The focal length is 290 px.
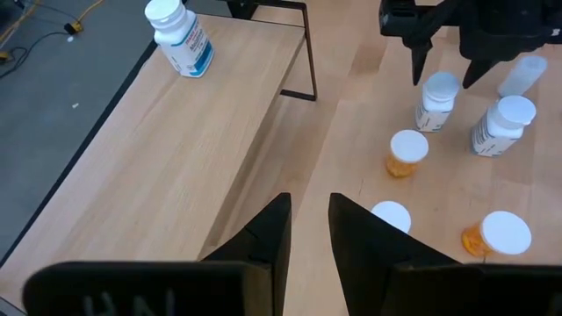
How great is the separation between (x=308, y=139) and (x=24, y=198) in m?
1.782

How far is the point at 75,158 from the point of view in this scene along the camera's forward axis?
157.1 cm

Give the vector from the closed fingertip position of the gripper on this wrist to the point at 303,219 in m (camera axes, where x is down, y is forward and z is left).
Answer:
(0.065, 0.297, -0.018)

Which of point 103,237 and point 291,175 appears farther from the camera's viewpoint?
point 291,175

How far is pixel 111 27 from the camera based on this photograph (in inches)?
80.46

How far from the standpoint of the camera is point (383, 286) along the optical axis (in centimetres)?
6.4

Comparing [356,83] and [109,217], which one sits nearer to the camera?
[109,217]

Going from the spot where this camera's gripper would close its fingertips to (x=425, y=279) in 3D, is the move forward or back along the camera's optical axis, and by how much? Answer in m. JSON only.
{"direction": "back", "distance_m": 0.061}

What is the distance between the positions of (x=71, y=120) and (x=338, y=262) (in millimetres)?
2089

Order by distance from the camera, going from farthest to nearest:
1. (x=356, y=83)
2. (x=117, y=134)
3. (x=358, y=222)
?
1. (x=356, y=83)
2. (x=117, y=134)
3. (x=358, y=222)

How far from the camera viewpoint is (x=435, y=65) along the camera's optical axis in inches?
19.05

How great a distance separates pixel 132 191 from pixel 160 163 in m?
0.040

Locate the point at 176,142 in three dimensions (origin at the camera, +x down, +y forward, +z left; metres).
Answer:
(-0.021, 0.315, 0.119)

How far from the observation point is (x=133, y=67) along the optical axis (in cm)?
181.5

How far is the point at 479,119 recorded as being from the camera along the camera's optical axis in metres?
0.392

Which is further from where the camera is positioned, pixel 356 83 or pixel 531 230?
pixel 356 83

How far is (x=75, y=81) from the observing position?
185.6 cm

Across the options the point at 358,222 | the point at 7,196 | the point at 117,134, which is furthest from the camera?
the point at 7,196

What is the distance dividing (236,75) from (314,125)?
17.3cm

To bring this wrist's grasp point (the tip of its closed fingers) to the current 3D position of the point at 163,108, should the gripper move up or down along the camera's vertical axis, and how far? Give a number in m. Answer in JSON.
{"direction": "up", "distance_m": 0.082}

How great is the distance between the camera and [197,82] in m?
0.349

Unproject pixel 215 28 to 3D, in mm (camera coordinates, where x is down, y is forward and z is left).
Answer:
(-182, 389, 93)

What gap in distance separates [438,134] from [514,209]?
0.137 metres

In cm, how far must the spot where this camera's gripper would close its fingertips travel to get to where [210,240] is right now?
18.6

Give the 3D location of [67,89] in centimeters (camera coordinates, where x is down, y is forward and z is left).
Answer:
(-47.0, 183.5, 141.0)

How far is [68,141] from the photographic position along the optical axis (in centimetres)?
163.5

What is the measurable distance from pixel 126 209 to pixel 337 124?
12.76 inches
